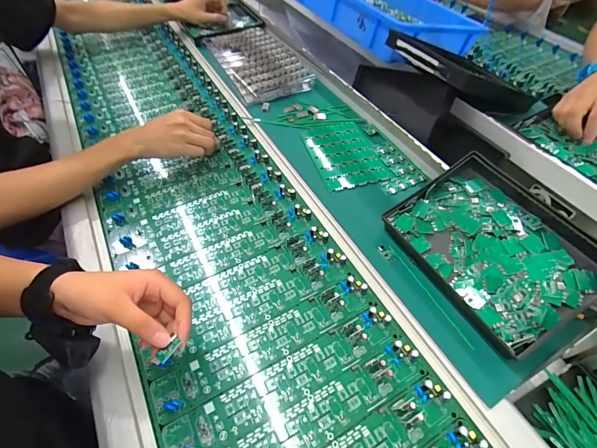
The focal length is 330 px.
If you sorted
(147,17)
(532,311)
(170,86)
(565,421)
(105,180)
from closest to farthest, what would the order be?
1. (532,311)
2. (565,421)
3. (105,180)
4. (170,86)
5. (147,17)

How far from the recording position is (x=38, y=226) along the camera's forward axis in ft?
1.633

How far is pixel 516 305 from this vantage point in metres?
0.379

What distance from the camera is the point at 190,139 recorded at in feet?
1.733

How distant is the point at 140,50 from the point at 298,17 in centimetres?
50.4

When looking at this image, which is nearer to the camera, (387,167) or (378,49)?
(387,167)

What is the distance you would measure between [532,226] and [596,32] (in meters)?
0.612

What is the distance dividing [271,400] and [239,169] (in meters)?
0.360

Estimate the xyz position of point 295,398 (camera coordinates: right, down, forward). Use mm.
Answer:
(-3, 192, 356)

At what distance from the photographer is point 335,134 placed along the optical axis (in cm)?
62.7

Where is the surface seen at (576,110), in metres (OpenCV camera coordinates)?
(0.492, -0.201, 0.576)

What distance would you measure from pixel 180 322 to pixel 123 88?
2.203 feet

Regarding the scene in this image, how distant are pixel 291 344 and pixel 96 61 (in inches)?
35.00

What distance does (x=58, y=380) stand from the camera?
46.7cm

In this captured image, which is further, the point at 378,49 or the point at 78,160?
the point at 378,49

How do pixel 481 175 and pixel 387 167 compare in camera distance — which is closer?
pixel 481 175

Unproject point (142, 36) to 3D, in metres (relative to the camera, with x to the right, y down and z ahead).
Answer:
(-0.431, -0.518, 0.900)

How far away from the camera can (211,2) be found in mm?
918

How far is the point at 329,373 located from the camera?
373 mm

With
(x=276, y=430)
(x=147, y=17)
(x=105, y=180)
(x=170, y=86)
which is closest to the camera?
(x=276, y=430)

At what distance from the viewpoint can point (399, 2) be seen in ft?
3.227

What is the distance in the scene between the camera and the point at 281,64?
762 millimetres

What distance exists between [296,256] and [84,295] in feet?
0.856
